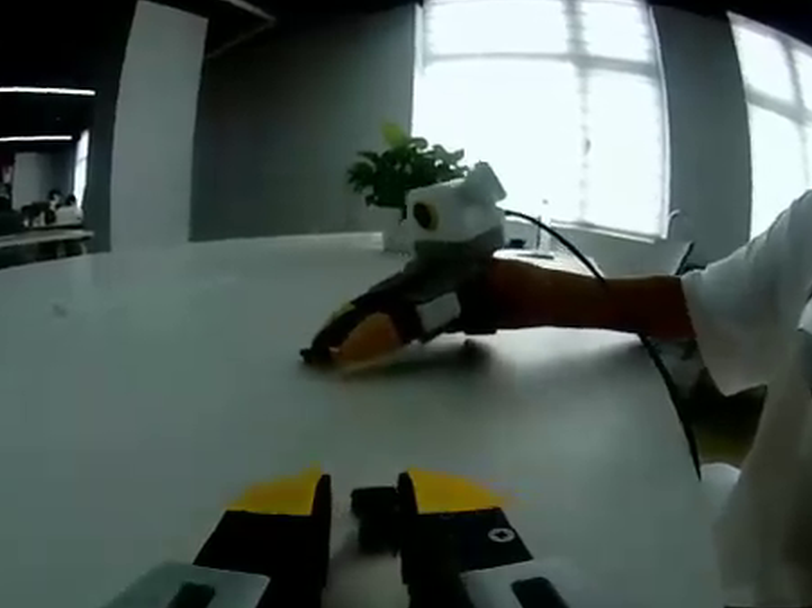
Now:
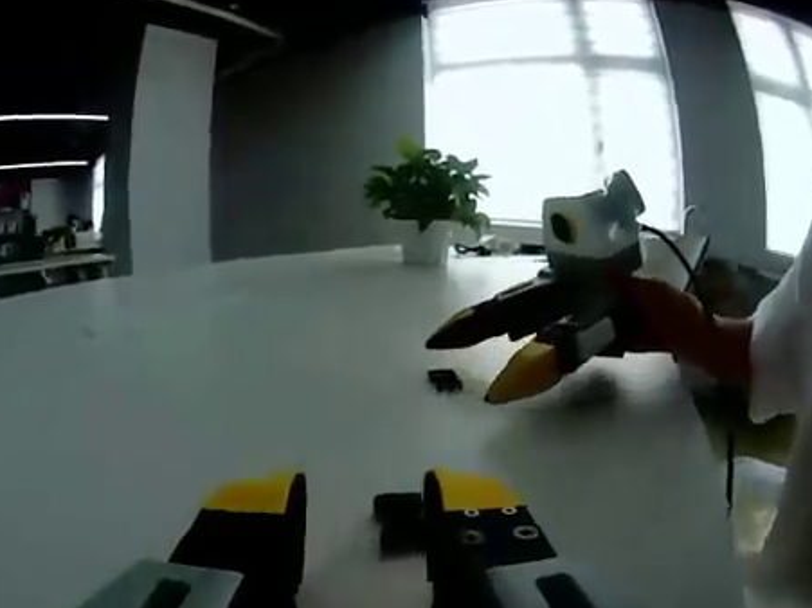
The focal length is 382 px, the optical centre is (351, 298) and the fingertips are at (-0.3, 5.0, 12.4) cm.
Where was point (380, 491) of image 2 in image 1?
[357, 486]
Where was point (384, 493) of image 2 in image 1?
[361, 488]
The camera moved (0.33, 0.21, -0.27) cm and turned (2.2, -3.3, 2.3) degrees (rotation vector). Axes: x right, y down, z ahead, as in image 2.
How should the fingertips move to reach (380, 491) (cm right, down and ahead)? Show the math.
In image 1: (357, 486)
Lens distortion: too large to triangulate
Estimated depth ≈ 15.3 cm
Right of the camera ≈ 1.2 cm
Down from the camera ≈ 8.5 cm
From the fingertips = (right, down, depth) - fingertips = (1.2, 8.5, 15.3) - (-0.3, 5.0, 12.4) = (1.5, 3.5, 2.9) cm
Between the fingers? no
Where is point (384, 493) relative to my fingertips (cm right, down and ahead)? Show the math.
In image 1: (361, 488)
Lens distortion: too large to triangulate
Estimated depth ≈ 13.9 cm
Right of the camera ≈ 1.3 cm
Down from the camera ≈ 7.9 cm
From the fingertips = (right, down, depth) - fingertips = (1.3, 7.9, 13.9) - (-0.3, 5.0, 12.4) = (1.6, 2.9, 1.5) cm
Between the fingers? no
